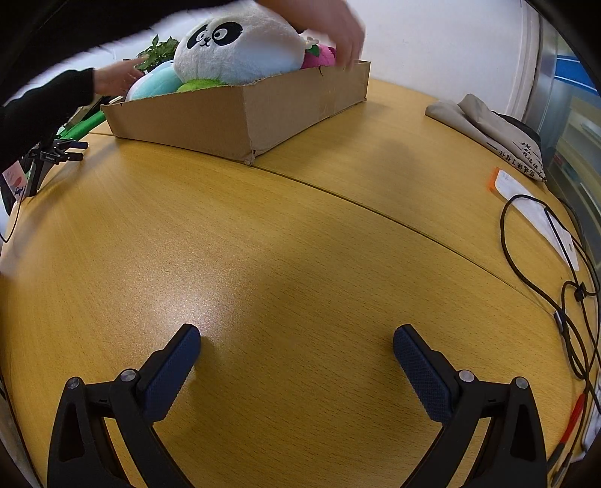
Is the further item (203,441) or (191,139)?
(191,139)

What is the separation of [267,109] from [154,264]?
0.167 m

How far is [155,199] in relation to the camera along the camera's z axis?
0.181 meters

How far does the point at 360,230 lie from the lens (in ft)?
0.514

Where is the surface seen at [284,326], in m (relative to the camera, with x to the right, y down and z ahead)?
(-0.007, 0.036, 0.119)

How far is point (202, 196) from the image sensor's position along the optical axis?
0.179 meters

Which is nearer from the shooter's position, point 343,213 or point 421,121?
point 343,213

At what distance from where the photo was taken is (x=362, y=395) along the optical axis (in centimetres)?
9.7

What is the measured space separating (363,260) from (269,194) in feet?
0.300

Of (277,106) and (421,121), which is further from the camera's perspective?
(421,121)

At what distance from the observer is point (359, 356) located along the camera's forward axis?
10.9 cm

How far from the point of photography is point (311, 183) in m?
0.189

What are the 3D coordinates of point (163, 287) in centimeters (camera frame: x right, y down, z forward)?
(-8.7, 1.9, 13.1)

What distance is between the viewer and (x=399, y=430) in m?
0.084

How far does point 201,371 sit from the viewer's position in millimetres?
103

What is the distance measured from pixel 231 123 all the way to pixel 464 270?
0.231m

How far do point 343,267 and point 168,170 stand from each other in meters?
0.216

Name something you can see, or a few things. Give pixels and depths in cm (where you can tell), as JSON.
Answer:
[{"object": "shallow cardboard box", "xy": [240, 116]}, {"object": "light blue plush", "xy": [157, 80]}, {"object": "grey cloth bag", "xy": [495, 127]}, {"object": "white panda plush", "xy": [240, 52]}, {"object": "yellow wooden table", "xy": [300, 262], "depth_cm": 14.1}]
